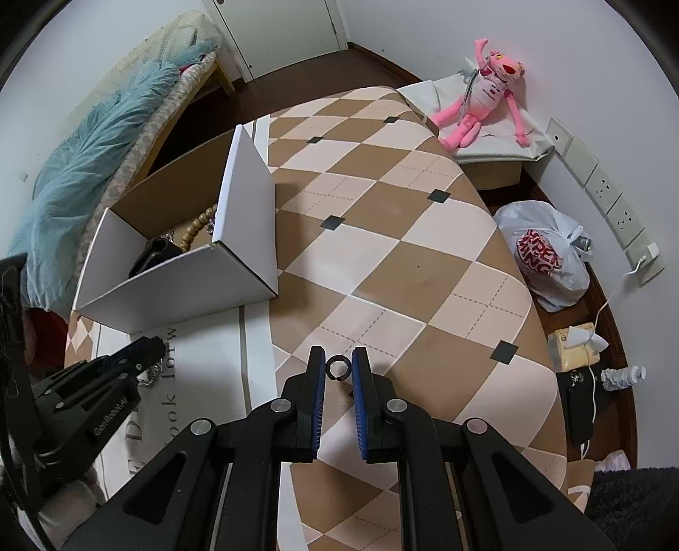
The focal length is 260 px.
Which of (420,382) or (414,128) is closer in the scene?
(420,382)

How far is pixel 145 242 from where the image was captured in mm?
241

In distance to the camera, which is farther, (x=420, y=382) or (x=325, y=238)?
(x=325, y=238)

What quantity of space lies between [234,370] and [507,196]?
792 millimetres

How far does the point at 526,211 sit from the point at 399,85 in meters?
1.08

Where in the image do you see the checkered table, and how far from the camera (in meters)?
[403, 263], 0.164 meters

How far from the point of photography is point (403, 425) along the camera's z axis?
0.230 feet

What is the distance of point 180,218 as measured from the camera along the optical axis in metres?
0.23

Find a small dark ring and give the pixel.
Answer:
[338,366]

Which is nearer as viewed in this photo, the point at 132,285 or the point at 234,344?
the point at 132,285

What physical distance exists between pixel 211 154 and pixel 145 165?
69.3 cm

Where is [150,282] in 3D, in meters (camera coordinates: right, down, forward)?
(-0.112, -0.004, 0.128)

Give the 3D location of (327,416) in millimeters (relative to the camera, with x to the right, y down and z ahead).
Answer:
(-5, 73, 137)

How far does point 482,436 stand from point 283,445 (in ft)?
0.20

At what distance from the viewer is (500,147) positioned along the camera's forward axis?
49.7 centimetres

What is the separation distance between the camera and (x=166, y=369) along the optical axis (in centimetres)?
17.4

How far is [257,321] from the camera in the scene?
0.563 feet

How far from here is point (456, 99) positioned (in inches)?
23.44

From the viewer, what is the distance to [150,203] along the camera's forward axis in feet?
0.67
